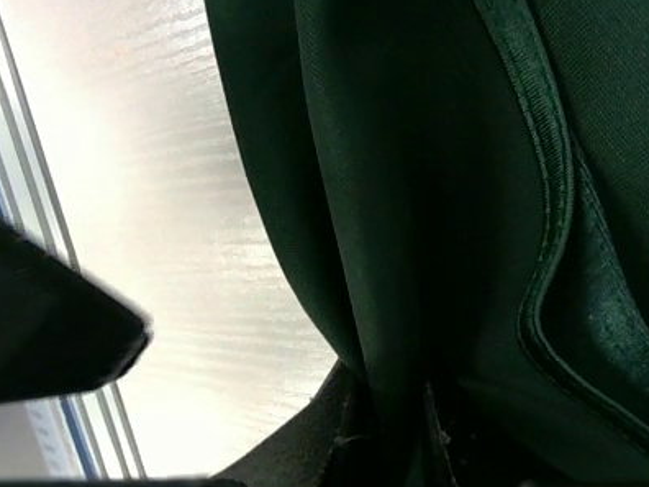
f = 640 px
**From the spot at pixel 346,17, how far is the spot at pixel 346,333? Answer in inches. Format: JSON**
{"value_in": 2.4}

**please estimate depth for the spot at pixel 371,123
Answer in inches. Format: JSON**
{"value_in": 4.8}

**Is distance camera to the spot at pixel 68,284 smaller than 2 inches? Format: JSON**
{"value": false}

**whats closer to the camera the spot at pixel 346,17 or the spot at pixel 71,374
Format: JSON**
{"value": "spot at pixel 71,374"}

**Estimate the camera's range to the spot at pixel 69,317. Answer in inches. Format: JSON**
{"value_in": 3.4}

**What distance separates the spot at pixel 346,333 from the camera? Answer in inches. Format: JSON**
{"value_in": 5.2}

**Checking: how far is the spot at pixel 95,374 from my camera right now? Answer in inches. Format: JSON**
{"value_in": 3.6}

